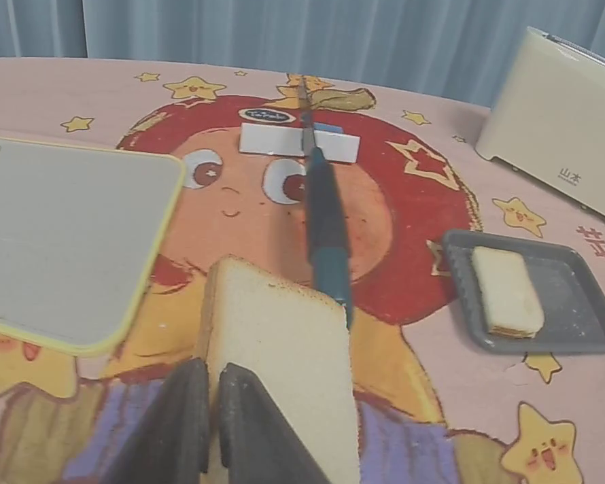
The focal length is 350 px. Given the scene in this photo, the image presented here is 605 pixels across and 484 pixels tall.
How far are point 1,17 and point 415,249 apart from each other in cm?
133.7

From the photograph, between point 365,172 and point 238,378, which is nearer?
point 238,378

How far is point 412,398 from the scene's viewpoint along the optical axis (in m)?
0.199

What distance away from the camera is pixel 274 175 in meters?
0.316

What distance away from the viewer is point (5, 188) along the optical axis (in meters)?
0.228

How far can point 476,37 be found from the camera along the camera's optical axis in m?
0.941

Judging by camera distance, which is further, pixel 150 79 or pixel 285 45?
pixel 285 45

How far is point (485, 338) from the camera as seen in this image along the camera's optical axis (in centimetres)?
23.0

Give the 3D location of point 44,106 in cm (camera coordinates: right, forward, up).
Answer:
(-30.8, 33.1, 16.0)

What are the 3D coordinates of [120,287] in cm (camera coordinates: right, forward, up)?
(-11.0, 20.0, -3.1)

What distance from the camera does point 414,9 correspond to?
87.4 cm

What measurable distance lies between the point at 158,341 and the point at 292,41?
0.953 meters

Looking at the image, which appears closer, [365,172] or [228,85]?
[365,172]

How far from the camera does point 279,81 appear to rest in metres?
0.486

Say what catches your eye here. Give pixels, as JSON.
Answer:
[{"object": "toaster", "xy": [578, 127]}]

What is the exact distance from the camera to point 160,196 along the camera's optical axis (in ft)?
0.861

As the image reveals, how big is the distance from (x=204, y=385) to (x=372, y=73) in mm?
1084

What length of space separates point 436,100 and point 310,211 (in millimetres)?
454
